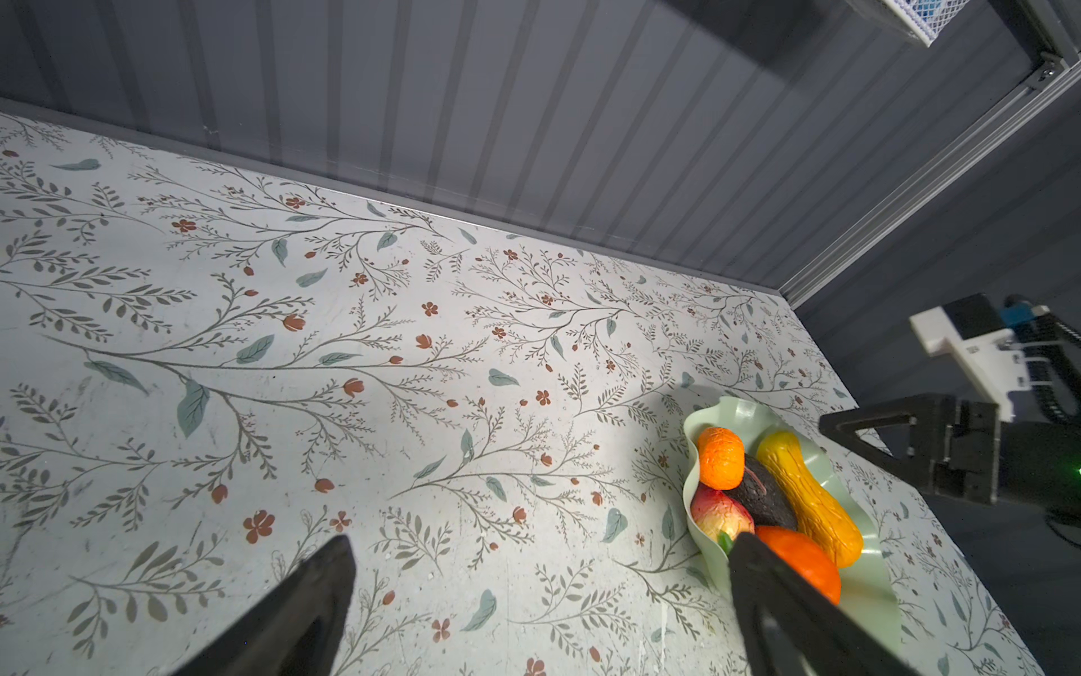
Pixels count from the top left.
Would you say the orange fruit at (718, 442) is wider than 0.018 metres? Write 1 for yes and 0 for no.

1

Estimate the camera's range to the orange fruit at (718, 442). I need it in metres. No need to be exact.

Looks like 0.34 metres.

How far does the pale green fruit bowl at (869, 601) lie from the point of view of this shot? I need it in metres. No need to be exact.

About 0.34 metres.

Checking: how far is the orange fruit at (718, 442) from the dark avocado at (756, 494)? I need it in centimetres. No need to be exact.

~7 centimetres

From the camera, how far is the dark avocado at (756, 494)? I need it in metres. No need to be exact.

I'd estimate 0.36 metres.

